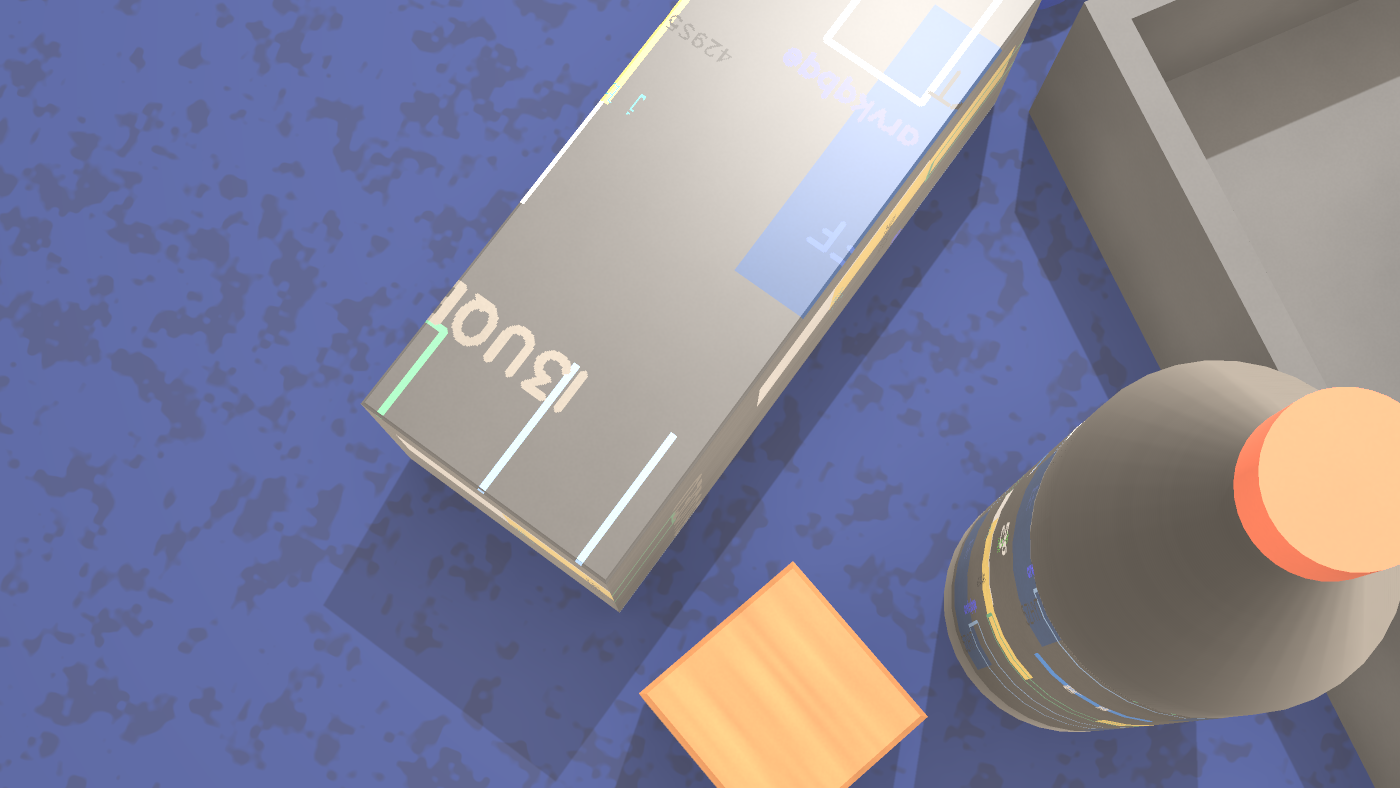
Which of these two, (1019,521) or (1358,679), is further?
(1358,679)

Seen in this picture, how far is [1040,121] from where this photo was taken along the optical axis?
1.666 feet

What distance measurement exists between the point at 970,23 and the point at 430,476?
194mm

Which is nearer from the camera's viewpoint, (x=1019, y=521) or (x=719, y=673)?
(x=1019, y=521)

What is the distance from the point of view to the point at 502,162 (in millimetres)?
510

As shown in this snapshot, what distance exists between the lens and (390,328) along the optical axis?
19.65 inches

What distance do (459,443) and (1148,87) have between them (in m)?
0.194

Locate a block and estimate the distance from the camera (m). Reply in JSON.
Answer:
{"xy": [783, 695], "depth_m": 0.427}

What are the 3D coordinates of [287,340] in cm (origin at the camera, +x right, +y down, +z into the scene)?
(-11.9, -1.5, 49.8)

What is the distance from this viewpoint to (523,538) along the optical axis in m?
0.470

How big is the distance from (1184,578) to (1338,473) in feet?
0.138

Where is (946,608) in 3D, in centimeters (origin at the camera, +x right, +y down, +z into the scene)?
(6.8, 5.9, 47.8)

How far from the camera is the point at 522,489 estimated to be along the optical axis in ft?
1.354

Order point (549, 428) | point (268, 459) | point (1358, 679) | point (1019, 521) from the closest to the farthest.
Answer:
point (1019, 521), point (549, 428), point (1358, 679), point (268, 459)

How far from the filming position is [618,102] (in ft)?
1.423

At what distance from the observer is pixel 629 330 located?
0.421m

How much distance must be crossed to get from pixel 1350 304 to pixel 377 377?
28.2 cm

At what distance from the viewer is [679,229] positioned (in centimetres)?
42.7
